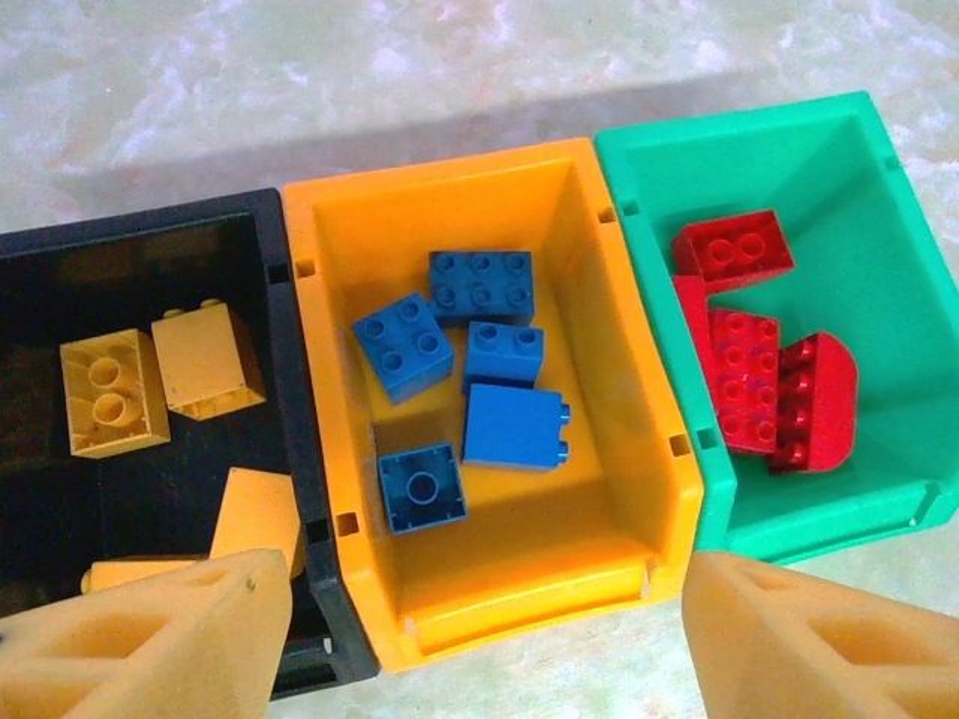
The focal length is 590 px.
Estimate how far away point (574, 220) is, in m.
0.24
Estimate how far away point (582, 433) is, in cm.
27.5
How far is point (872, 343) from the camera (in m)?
0.26
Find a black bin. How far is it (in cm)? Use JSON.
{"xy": [300, 435], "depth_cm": 19.3}
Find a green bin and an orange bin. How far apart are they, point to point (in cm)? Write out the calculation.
Green bin: pixel (899, 180), depth ≈ 23.3 cm
Orange bin: pixel (630, 360), depth ≈ 21.1 cm
Offset in the image plane ≈ 13.5 cm
Depth offset = 23.3 − 21.1 = 2.2 cm
Total distance = √(offset in the image plane² + depth offset²) = √(13.5² + 2.2²) = 13.7 cm
